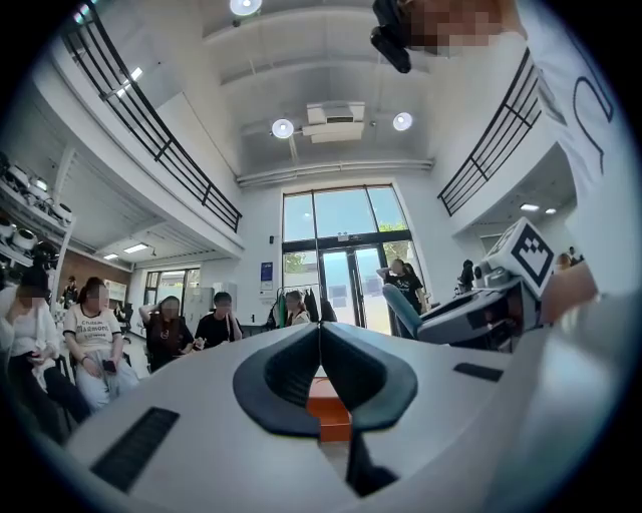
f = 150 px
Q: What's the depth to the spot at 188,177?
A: 174.9 cm
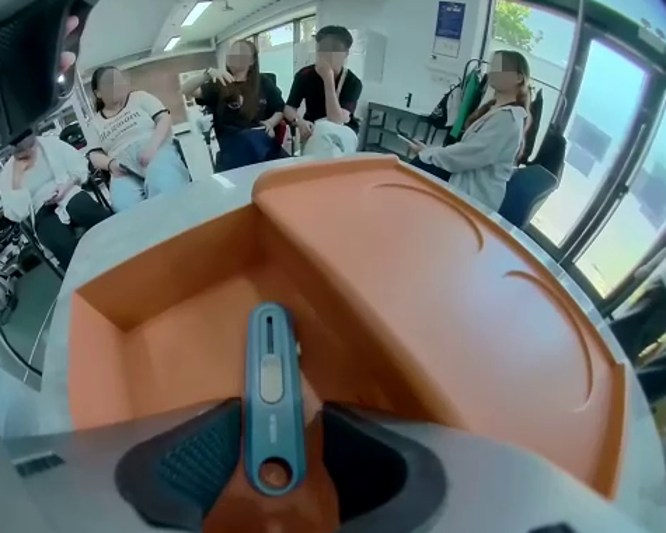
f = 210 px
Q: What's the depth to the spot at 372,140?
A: 223.9 cm
